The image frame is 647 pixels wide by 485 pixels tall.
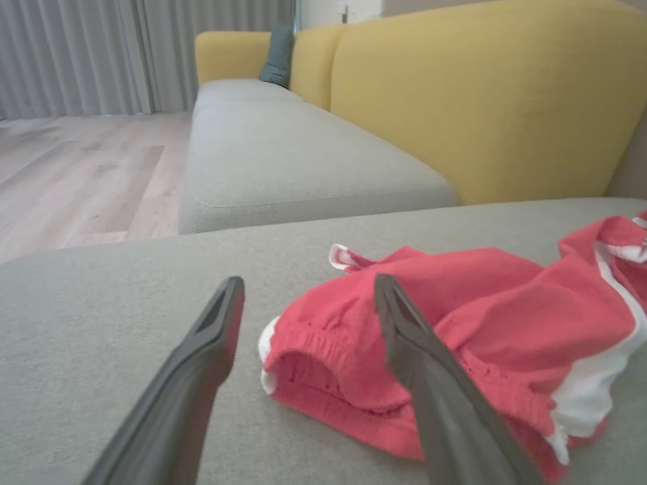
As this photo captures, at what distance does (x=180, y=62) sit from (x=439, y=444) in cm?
385.2

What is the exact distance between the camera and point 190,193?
2.039 ft

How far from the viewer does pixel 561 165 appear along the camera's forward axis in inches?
25.66

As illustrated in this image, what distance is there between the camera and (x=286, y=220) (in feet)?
1.927

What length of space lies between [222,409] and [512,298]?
194 mm

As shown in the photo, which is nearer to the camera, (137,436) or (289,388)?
(137,436)

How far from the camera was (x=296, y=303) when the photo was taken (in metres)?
0.207

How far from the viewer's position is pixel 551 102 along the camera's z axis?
23.09 inches

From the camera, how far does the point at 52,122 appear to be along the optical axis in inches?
109.91

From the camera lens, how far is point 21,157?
1867 millimetres

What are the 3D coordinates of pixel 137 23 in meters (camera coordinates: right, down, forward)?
(-1.672, -1.985, 2.890)

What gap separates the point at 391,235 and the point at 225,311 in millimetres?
333

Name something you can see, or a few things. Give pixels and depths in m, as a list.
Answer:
- yellow backrest (482, 101): 0.675 m
- garment (482, 323): 0.195 m

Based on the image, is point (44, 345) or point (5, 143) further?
point (5, 143)

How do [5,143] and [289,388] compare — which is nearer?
[289,388]

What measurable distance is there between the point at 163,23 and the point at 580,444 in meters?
3.880

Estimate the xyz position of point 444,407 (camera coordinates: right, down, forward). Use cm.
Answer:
(2.5, 3.4, 6.6)

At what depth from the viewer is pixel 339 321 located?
0.184 meters
